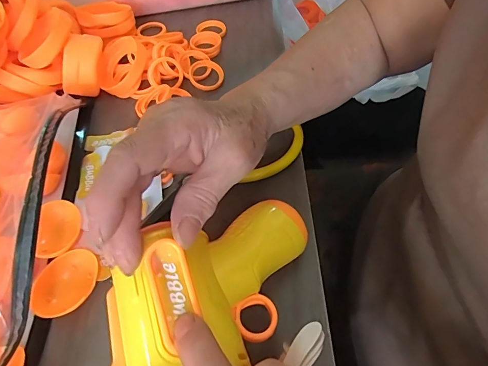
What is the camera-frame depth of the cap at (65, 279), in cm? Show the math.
Opposite edges: (94, 254), (34, 314)
Actual span across the view ≈ 5.5 cm
Apparent span = √((94 - 34)² + (314 - 254)²) = 85 px
Focal length ≈ 370 px
Distance = focal length · actual span / apparent span = 370 · 5.5 / 85 = 23.9 cm
